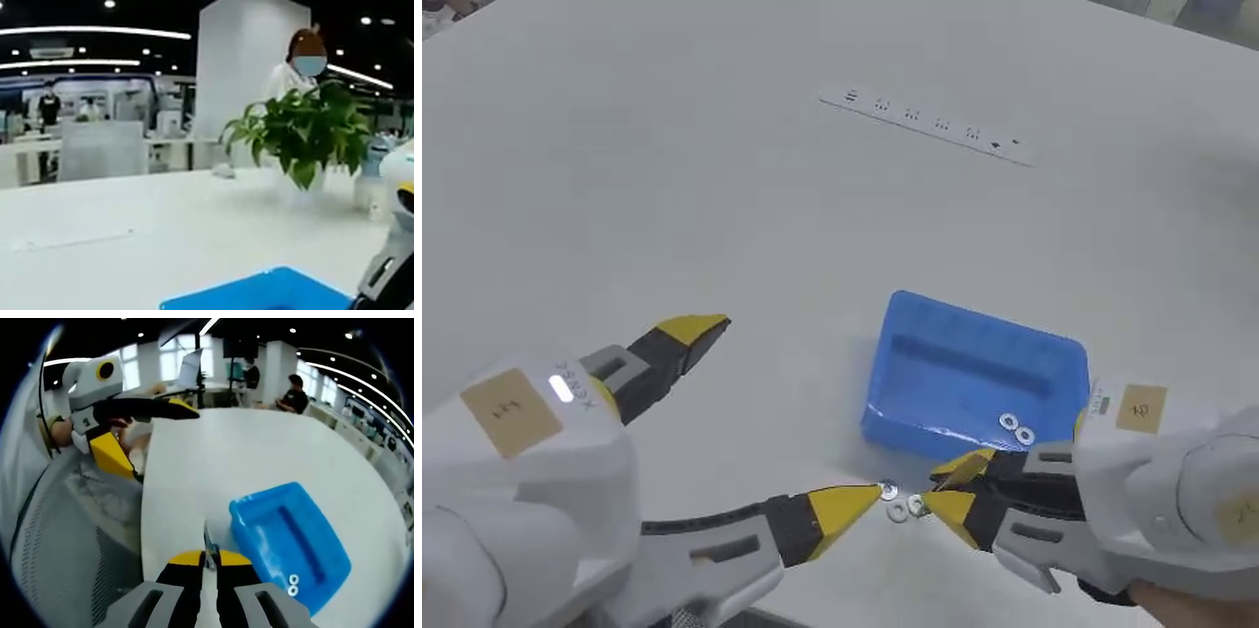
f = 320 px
How far from the camera would you say the point at (202, 242) is? Answer: That's 55.6 centimetres.
what is distance of the point at (136, 189) to the camera Answer: About 95.2 centimetres from the camera.
Is the point at (152, 37) less than 200 centimetres from the camera? Write 1 for yes and 0 for no. Answer: 0
Do you think the point at (87, 102) or the point at (370, 298) is closer to the camera? Answer: The point at (370, 298), it seems.
Please identify which of the point at (392, 285) and the point at (11, 95) is nearest the camera. Answer: The point at (392, 285) is closer to the camera.
